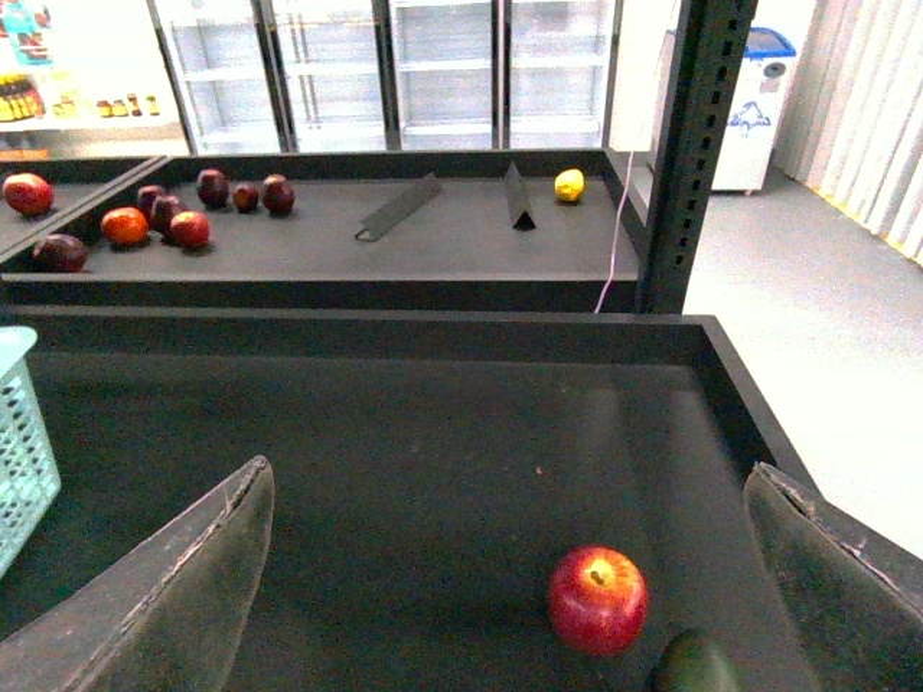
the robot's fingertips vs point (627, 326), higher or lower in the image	Lower
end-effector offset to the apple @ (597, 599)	Right 9.6 centimeters / down 31.6 centimeters / forward 21.2 centimeters
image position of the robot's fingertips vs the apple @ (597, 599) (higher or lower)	Higher
